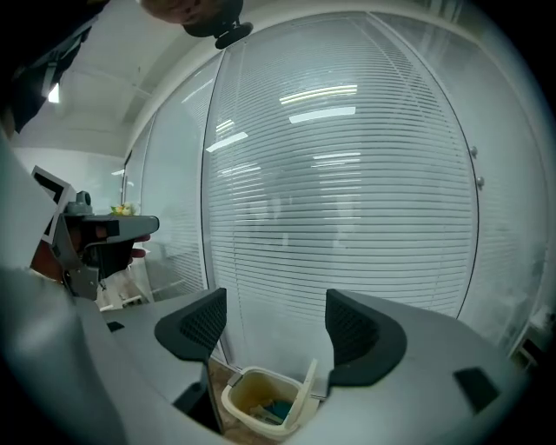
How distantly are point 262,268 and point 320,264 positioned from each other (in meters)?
0.19

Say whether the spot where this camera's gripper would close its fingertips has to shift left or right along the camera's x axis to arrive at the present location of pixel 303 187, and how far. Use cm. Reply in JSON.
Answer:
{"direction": "right", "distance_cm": 7.7}

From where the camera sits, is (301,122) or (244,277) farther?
(244,277)

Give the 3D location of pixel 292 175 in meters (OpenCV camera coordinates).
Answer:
(0.040, -0.139, 0.365)

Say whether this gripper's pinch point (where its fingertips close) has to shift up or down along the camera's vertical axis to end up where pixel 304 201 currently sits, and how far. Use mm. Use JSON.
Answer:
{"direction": "up", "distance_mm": 114}

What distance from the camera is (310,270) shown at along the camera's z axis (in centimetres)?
36.1

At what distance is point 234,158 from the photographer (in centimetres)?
44.3

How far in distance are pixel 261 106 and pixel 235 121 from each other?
117mm

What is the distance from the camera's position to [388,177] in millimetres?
264

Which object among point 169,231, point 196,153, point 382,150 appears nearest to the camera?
point 382,150

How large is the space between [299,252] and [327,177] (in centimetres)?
22.3

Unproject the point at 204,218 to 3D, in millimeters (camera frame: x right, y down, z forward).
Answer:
(-319, -19, 525)

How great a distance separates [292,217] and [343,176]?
180 mm

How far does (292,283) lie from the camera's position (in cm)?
38.4

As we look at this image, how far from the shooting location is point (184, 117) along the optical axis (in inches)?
22.90

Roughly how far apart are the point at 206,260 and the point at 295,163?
0.54 m

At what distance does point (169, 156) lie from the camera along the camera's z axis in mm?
643

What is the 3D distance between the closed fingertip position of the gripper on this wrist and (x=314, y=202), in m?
0.28

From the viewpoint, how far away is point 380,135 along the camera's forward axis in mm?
259

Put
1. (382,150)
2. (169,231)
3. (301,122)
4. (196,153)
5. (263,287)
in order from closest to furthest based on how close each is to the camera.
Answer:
1. (382,150)
2. (301,122)
3. (263,287)
4. (196,153)
5. (169,231)

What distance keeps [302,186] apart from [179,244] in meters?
0.72

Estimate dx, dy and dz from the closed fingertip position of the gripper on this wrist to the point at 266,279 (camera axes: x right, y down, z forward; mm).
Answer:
(-34, 136, 312)

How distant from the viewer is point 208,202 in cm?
51.2

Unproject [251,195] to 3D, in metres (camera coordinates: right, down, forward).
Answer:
(-0.089, -0.089, 0.424)

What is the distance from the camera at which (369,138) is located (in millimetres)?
272

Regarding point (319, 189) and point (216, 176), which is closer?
point (319, 189)

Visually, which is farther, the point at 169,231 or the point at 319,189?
the point at 169,231
